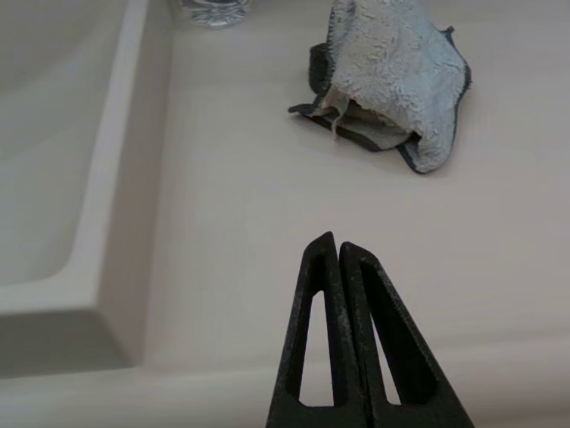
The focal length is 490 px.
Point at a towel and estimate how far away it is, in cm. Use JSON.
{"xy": [395, 84], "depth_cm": 28.5}
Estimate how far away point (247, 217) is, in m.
0.292
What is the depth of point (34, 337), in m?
0.211
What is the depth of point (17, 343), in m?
0.213
